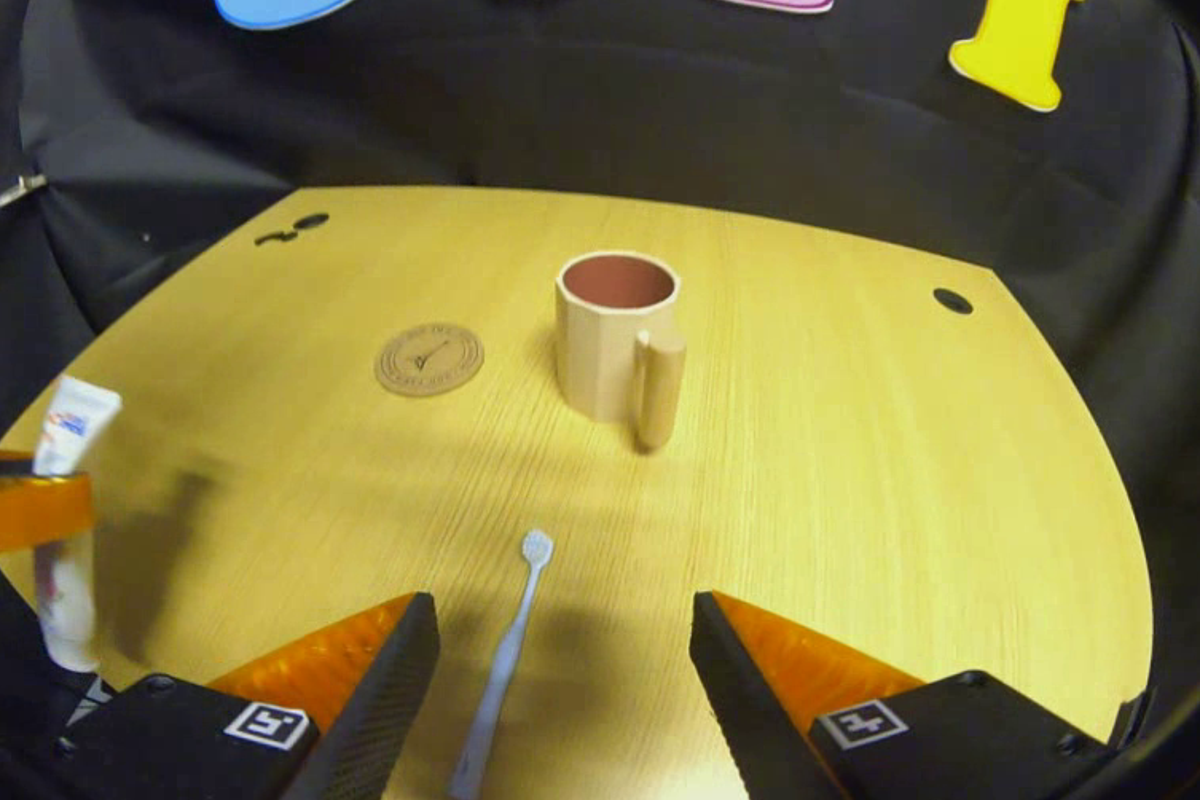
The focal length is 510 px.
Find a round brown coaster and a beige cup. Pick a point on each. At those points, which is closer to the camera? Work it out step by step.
Round brown coaster: at (429, 359), depth ≈ 40.5 cm
Beige cup: at (617, 335), depth ≈ 29.4 cm
Compare the depths: 29.4 < 40.5
Closer to the camera: beige cup
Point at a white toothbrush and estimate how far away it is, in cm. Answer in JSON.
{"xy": [501, 662], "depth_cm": 21.8}
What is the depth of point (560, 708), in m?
0.199
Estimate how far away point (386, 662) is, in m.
0.098
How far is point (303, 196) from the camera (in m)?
0.736
